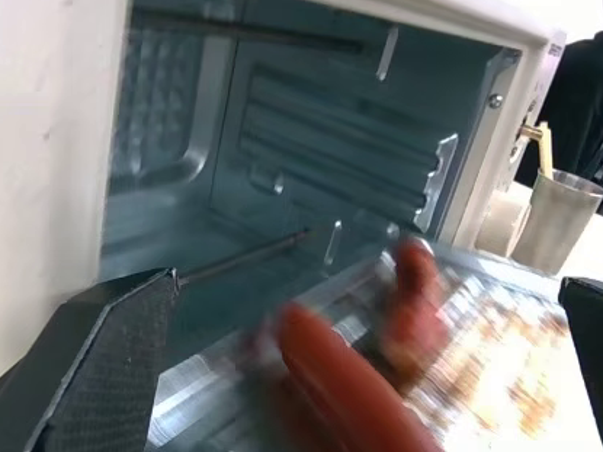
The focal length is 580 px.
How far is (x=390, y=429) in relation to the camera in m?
0.150

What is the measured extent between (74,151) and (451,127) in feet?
0.967

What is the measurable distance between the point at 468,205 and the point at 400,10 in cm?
20.3

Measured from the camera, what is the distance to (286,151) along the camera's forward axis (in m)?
0.417

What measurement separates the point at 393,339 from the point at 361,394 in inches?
2.89

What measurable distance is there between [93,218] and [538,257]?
0.547 m

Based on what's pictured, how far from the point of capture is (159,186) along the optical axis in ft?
1.294

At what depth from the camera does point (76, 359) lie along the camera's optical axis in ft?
0.220

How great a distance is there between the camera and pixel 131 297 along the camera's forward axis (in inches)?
3.44

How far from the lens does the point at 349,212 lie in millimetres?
416

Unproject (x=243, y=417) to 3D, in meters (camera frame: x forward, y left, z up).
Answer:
(0.173, 0.018, -0.059)

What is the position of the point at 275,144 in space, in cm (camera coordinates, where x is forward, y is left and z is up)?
(41.5, 1.8, 5.8)

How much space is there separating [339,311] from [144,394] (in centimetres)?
16.2

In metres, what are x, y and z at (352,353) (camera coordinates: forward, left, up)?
(0.176, -0.016, -0.040)

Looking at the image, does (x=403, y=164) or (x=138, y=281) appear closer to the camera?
(x=138, y=281)

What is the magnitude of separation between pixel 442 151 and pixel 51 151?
11.87 inches

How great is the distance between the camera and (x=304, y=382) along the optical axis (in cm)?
17.3

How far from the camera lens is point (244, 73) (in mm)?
397

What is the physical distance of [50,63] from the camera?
0.331 ft

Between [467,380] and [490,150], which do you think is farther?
[490,150]

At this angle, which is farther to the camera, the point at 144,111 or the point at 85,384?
the point at 144,111

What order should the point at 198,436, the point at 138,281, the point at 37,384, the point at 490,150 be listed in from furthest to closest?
the point at 490,150, the point at 198,436, the point at 138,281, the point at 37,384

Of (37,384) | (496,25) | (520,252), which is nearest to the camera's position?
(37,384)
